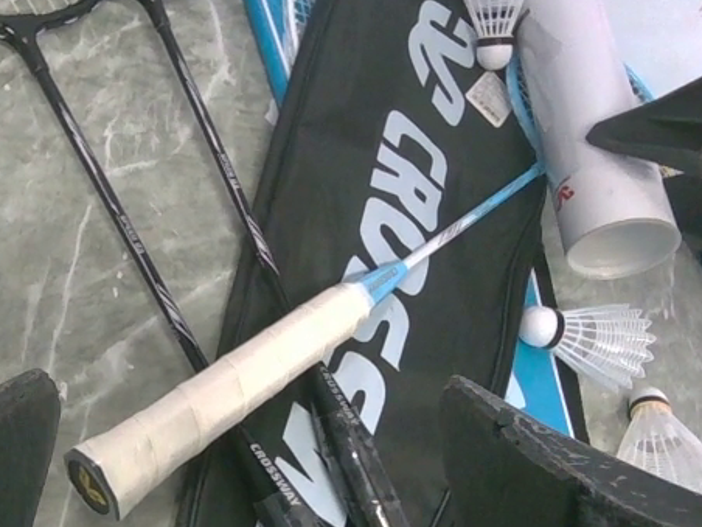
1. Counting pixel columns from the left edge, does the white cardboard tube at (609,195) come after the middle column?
yes
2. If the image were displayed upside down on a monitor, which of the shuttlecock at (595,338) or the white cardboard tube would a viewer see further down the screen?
the white cardboard tube
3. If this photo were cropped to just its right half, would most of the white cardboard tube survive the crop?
yes
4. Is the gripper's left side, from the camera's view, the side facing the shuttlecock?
no
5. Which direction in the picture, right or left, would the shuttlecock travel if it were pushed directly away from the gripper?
right
